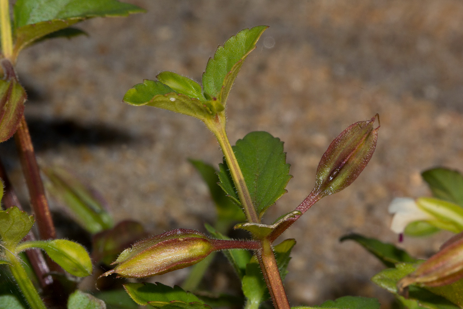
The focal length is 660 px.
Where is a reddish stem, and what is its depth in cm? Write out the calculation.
Position in the image: (34, 182)
Edge pixels: (22, 115), (48, 238)
Apparent size = √((48 - 22)² + (238 - 115)²) = 126 px
True size ≈ 1.4 cm
Distance = focal length · true size / apparent size = 660 · 1.4 / 126 = 7.3 cm
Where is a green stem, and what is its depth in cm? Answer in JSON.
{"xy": [233, 167], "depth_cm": 5.8}
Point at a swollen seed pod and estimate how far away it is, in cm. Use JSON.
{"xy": [162, 254], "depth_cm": 5.4}
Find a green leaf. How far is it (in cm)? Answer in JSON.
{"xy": [168, 99], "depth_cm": 5.3}
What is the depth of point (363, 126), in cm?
6.0
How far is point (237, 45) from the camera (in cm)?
5.8
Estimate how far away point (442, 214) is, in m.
0.07
